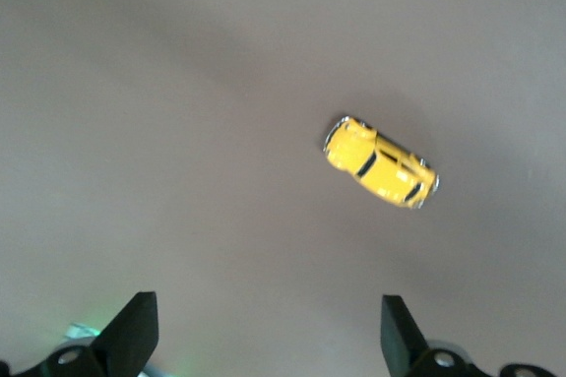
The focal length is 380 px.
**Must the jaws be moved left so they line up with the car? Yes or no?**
No

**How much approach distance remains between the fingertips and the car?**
7.0 inches

